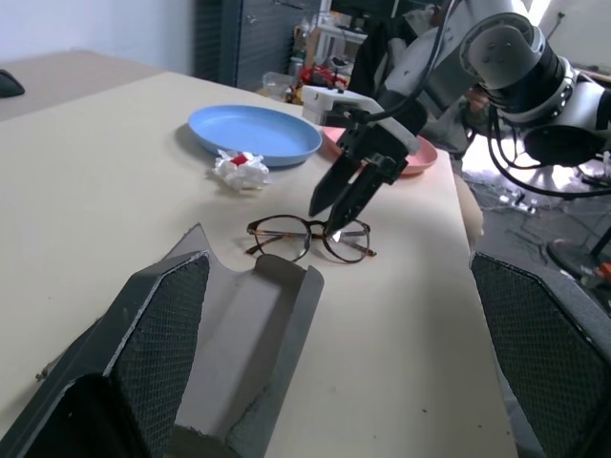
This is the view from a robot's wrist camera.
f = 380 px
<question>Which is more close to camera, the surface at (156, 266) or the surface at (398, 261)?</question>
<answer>The surface at (156, 266) is closer.</answer>
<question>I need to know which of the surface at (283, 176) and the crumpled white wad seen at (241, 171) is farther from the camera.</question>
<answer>The surface at (283, 176) is farther.</answer>
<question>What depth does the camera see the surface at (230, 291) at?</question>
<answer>It's 0.298 meters away.</answer>
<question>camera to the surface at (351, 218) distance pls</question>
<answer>The surface at (351, 218) sits about 0.350 meters away.</answer>
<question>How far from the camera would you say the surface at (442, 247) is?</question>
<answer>Close to 0.409 meters.</answer>
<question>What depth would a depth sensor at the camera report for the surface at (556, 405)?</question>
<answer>The depth is 0.067 meters.</answer>
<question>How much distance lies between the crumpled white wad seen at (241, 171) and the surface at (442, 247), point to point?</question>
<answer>Somewhere around 0.234 meters.</answer>
